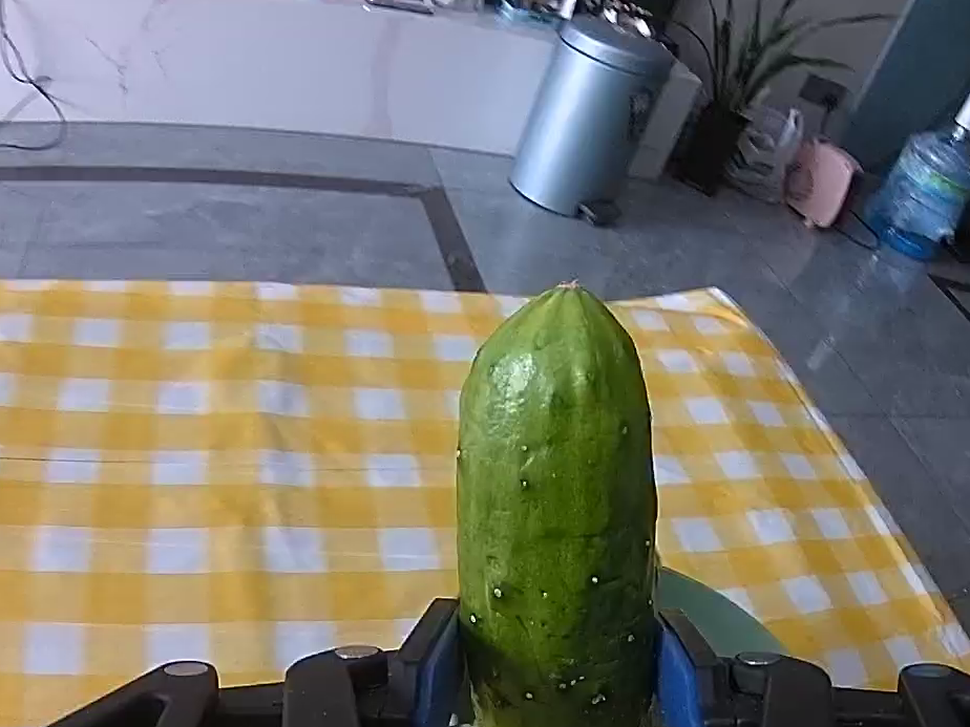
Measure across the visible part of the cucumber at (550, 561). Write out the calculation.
Real span: about 3.1 cm
Edge pixels: (459, 562), (654, 561)
Span in pixels = sqrt((654 - 459)^2 + (562 - 561)^2) = 195 px
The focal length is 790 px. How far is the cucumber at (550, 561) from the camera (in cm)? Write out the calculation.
Distance = focal length * real span / span in pixels = 790 * 3.1 / 195 = 12.6 cm
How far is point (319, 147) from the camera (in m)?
1.514
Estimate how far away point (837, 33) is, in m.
2.028
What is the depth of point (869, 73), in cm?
218.0
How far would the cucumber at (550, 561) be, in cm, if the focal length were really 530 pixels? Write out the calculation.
Distance = focal length * real span / span in pixels = 530 * 3.1 / 195 = 8.4 cm
